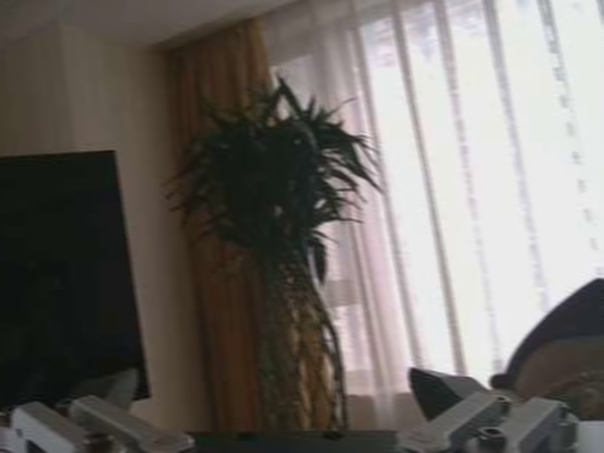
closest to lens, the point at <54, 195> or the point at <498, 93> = the point at <54, 195>
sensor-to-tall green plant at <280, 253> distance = 2.01 meters
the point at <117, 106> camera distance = 2.50 meters
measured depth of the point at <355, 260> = 2.69 meters
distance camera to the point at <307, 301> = 2.03 meters
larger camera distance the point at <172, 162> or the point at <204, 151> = the point at <172, 162>
